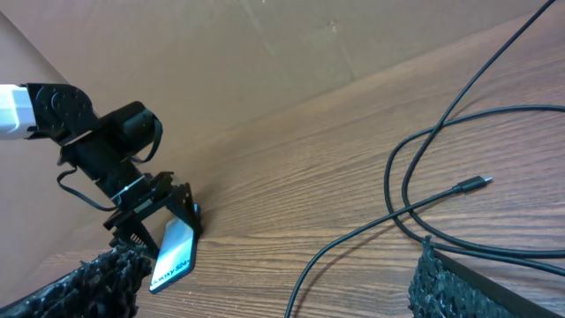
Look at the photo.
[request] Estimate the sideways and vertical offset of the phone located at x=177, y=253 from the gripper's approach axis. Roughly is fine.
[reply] 156 mm to the left, 240 mm down
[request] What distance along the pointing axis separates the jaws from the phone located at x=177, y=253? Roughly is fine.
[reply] roughly 261 mm
